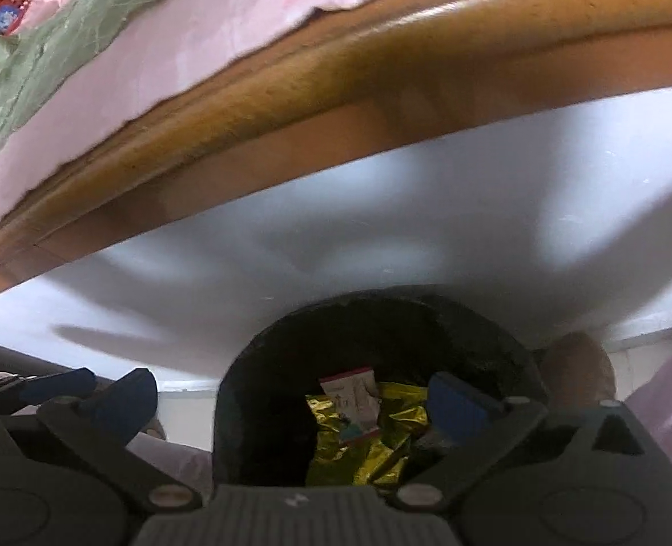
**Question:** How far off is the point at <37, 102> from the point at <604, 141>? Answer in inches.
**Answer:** 12.9 inches

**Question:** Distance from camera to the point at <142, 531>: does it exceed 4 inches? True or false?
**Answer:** false

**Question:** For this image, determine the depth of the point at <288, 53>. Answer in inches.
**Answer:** 4.1 inches

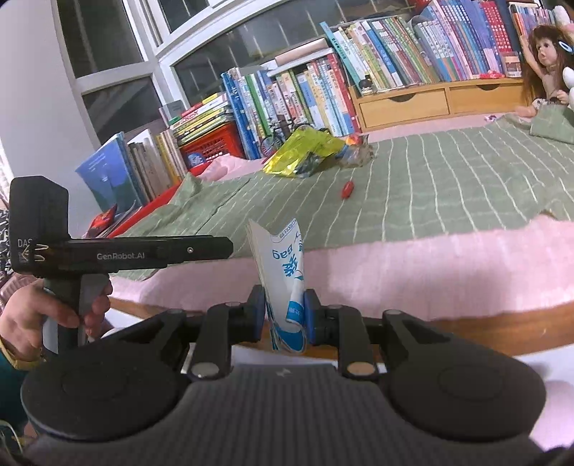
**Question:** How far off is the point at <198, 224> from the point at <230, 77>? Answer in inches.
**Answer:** 19.1 inches

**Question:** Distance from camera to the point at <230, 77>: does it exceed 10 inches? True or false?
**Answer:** true

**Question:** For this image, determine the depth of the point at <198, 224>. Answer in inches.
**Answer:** 17.7 inches

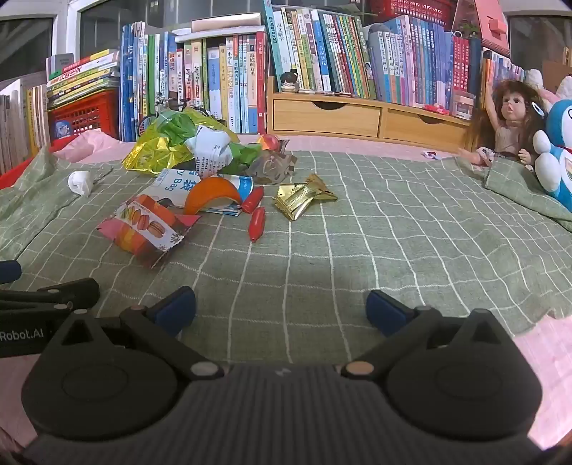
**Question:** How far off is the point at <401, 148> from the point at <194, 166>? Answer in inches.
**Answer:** 16.0 inches

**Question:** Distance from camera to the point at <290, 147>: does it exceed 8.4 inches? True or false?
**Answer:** true

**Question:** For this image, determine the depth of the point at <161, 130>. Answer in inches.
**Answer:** 9.2 inches

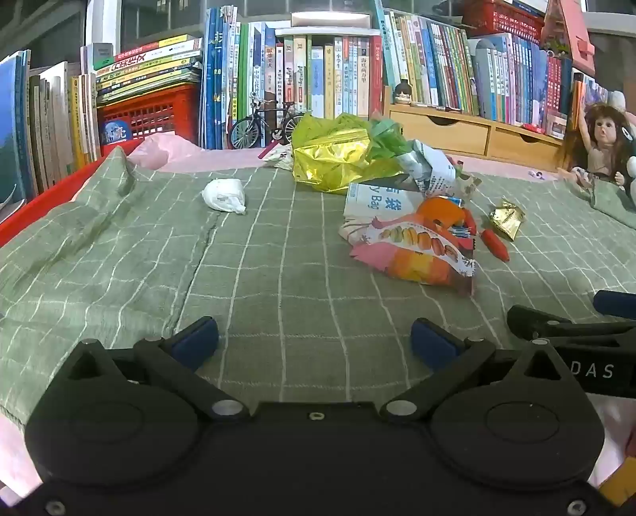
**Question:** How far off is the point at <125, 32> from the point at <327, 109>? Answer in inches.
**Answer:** 26.8 inches

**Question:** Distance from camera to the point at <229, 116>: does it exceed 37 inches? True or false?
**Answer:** false

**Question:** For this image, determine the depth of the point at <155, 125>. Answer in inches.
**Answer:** 18.8 inches

